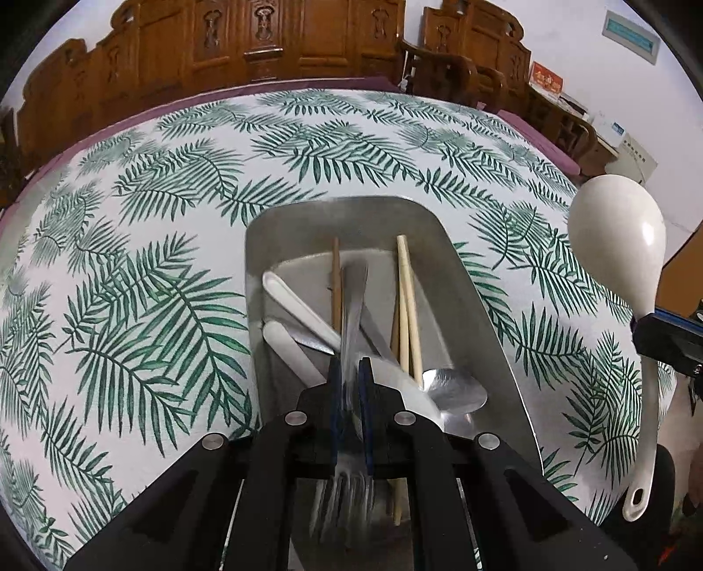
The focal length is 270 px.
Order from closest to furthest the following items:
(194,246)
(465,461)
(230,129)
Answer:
(465,461) → (194,246) → (230,129)

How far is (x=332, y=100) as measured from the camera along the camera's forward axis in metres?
0.407

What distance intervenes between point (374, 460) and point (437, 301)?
5.43 inches

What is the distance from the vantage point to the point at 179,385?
0.471 feet

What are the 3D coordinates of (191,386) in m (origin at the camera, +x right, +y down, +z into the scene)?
(-0.102, 0.056, 0.145)

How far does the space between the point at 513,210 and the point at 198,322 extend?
14.13 inches

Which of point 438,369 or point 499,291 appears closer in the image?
point 438,369

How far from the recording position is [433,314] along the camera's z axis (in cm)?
19.1

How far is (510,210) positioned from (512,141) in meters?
0.330

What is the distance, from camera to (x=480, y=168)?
0.330m

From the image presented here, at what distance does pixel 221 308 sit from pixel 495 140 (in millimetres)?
555

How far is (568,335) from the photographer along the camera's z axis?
0.653 feet

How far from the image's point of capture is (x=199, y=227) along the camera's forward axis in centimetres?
21.2

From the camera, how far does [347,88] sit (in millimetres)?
779

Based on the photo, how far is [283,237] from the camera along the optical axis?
178mm

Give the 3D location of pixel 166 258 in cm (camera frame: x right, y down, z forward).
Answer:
(-15.8, -3.4, 19.1)

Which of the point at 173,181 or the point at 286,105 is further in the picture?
the point at 286,105

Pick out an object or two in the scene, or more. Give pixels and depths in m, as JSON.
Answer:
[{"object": "blurred steel fork", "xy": [352, 308], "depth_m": 0.160}]
